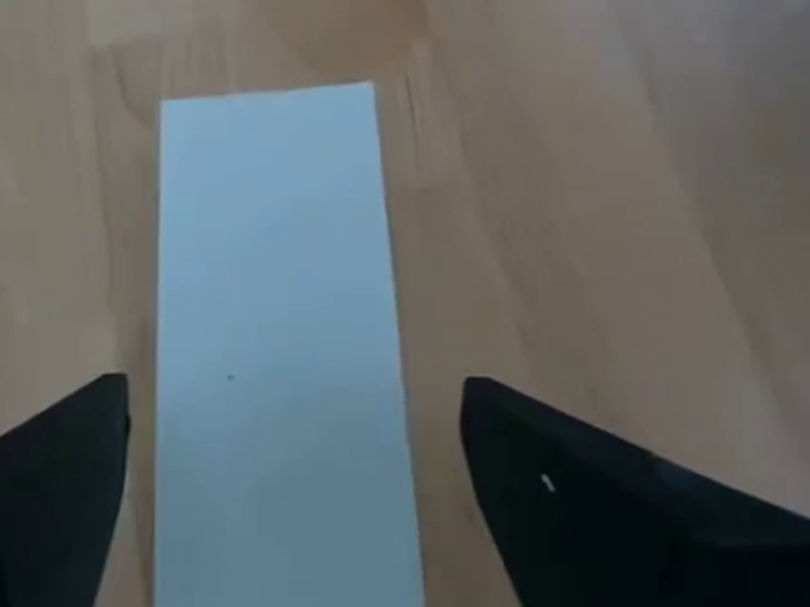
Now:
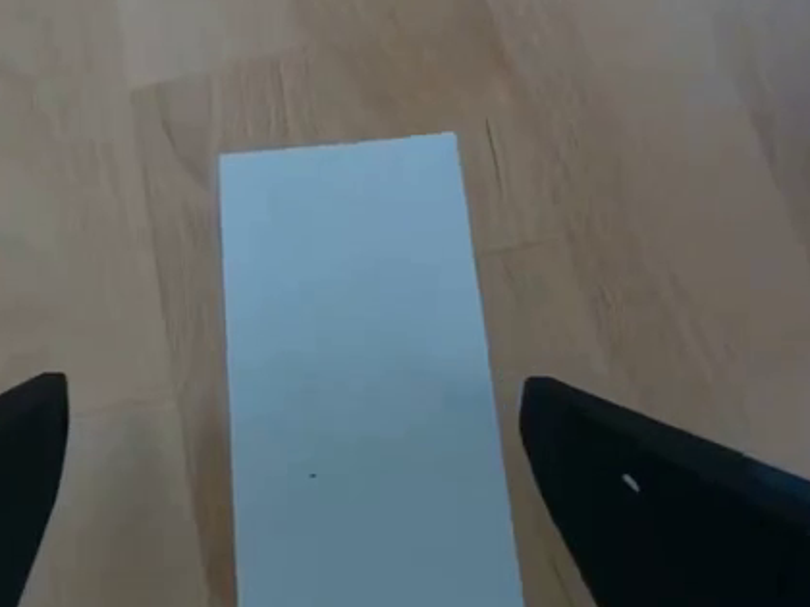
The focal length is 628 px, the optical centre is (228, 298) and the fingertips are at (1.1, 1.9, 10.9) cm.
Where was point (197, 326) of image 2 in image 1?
[135, 255]
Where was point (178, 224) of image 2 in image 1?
[122, 161]
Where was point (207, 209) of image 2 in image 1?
[148, 145]
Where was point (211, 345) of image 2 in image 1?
[146, 273]
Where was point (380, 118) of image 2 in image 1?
[308, 68]
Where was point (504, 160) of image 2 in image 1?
[418, 108]
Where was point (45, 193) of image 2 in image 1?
[5, 136]
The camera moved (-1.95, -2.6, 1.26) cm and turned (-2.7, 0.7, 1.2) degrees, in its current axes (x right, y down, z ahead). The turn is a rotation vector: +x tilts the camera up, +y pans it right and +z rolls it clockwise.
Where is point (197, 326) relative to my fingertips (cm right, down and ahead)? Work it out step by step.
Same point in image 1: (135, 255)
Lens distortion: small
With the camera's turn undone = (135, 255) rotated by (2.7, -0.7, -1.2) degrees = (126, 227)
Shift in y = 227 − 326 = -99 px
Pixels from centre = 227 − 298 = -71 px
Depth = (focal length × move down − pixels from centre × move ahead) ÷ shift = (628 × (-2.6) − (-71) × 1.26) ÷ (-99) = (-1632.8 − (-89.46)) ÷ (-99) = -1543.34 ÷ (-99) = 15.6 cm
Right of the camera = (x − centre x) × depth ÷ focal length = (197 − 228) × 15.6 ÷ 628 = -0.8 cm
Down from the camera = (y − centre y) × depth ÷ focal length = (326 − 298) × 15.6 ÷ 628 = 0.7 cm
Offset = (right, down, depth) − fingertips = (-0.8, 0.7, 15.6) − (1.1, 1.9, 10.9) = (-1.9, -1.2, 4.7) cm
If I closed now, would that point be between the fingertips? no
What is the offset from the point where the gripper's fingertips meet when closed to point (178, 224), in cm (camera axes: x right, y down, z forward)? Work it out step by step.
Same point in image 1: (122, 161)
Lens distortion: small
With the camera's turn undone = (122, 161) rotated by (2.7, -0.7, -1.2) degrees = (110, 132)
Shift in y = 132 − 224 = -92 px
Pixels from centre = 132 − 298 = -166 px
Depth = (focal length × move down − pixels from centre × move ahead) ÷ shift = (628 × (-2.6) − (-166) × 1.26) ÷ (-92) = (-1632.8 − (-209.16)) ÷ (-92) = -1423.64 ÷ (-92) = 15.5 cm
Right of the camera = (x − centre x) × depth ÷ focal length = (178 − 228) × 15.5 ÷ 628 = -1.2 cm
Down from the camera = (y − centre y) × depth ÷ focal length = (224 − 298) × 15.5 ÷ 628 = -1.8 cm
Offset = (right, down, depth) − fingertips = (-1.2, -1.8, 15.5) − (1.1, 1.9, 10.9) = (-2.3, -3.7, 4.6) cm
If I closed now, would that point be between the fingertips? no
